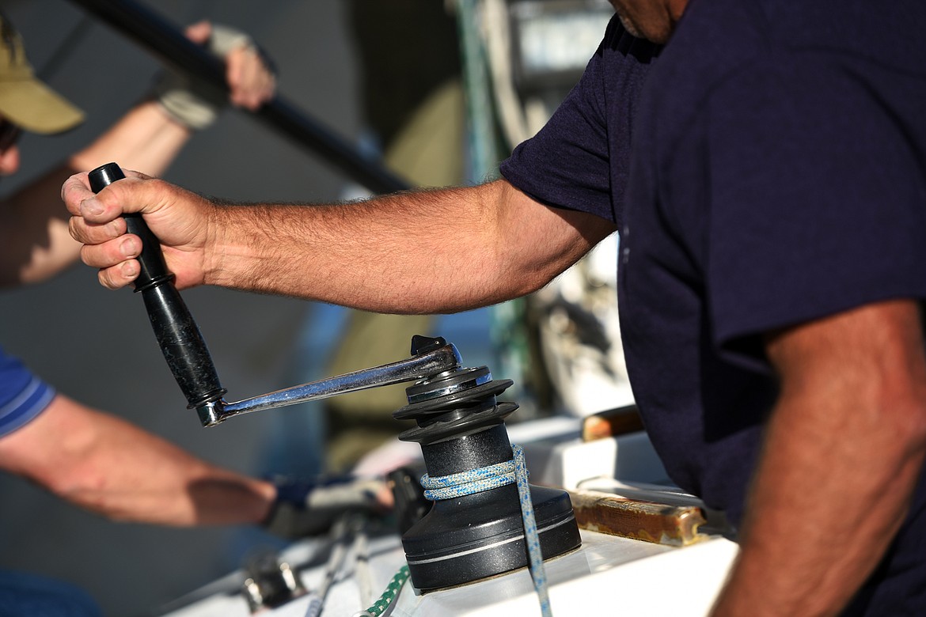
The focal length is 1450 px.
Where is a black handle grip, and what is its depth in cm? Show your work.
Pixel: (168, 309)
Opposite edges: (104, 164), (208, 402)
Apparent span = √((208 − 104)² + (402 − 164)²) = 260 px
True span ≈ 20.0 cm
Distance from the camera = focal length × true span / apparent span = 1450 × 20.0 / 260 = 111.5 cm
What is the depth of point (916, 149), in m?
0.868
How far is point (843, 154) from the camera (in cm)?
84.6
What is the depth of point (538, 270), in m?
1.313
